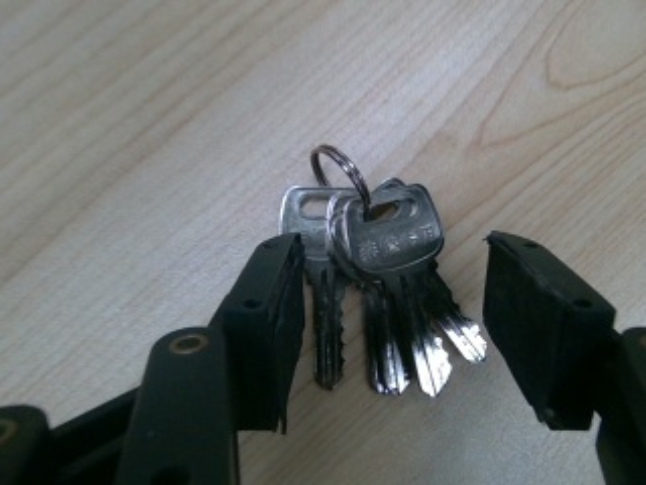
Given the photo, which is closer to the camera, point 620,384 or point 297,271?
point 620,384

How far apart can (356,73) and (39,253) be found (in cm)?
9.5

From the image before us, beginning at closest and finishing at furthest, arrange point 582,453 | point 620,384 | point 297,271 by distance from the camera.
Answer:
point 620,384
point 297,271
point 582,453

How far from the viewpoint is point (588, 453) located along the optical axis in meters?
0.110

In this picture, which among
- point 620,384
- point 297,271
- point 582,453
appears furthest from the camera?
point 582,453

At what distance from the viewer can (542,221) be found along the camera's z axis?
4.57 inches

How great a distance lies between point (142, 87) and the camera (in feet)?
0.393

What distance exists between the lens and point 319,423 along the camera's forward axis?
0.112 metres

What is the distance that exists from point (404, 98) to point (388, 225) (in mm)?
36

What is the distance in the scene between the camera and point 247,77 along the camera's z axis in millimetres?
120

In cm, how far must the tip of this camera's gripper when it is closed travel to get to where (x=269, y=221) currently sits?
3.3

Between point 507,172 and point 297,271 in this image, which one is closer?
point 297,271

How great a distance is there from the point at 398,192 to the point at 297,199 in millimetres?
27

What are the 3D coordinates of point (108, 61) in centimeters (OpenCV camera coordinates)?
(-5.7, -4.8, 12.0)

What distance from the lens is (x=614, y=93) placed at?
0.390 ft

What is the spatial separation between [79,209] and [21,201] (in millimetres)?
15

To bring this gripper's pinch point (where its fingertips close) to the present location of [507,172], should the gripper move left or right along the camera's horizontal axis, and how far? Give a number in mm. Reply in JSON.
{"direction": "right", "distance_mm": 34}

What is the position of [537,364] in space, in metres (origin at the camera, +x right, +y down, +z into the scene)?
(0.037, 0.021, 0.073)

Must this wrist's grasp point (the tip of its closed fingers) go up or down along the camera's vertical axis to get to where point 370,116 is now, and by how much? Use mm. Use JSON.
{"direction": "up", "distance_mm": 42}

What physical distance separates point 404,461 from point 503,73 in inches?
4.25

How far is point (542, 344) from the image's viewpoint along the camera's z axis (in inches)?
2.84

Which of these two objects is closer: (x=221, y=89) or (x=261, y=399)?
(x=261, y=399)

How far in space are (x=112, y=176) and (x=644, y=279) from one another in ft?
0.479

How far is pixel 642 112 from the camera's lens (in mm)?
118

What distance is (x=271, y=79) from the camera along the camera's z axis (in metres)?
0.120

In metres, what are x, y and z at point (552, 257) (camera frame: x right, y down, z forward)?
(0.043, 0.003, 0.079)

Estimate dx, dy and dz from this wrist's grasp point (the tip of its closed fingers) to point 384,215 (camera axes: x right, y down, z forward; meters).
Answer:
(0.000, -0.015, 0.001)
